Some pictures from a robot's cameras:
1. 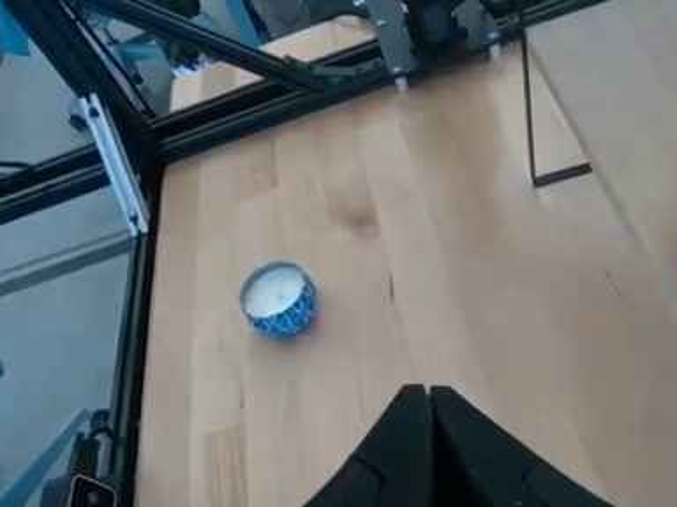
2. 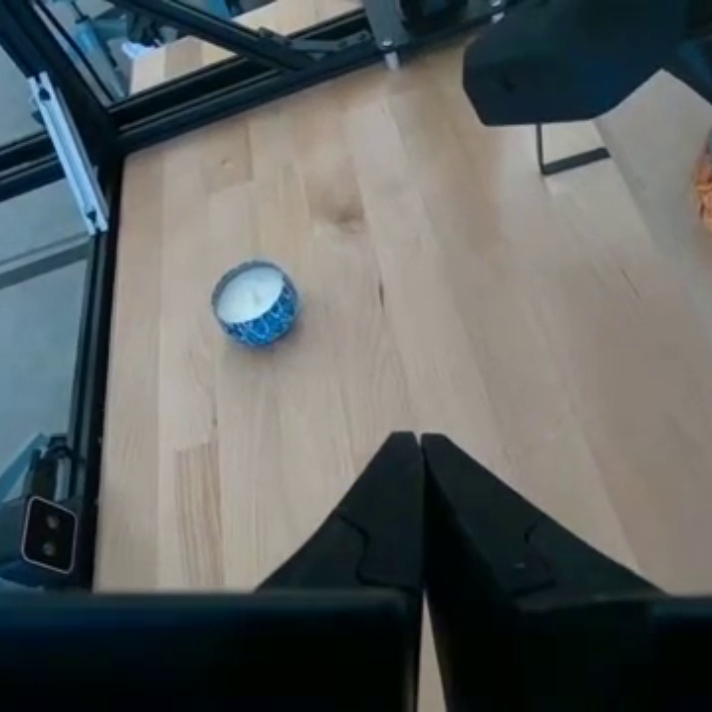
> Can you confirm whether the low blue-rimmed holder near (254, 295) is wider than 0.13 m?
No.
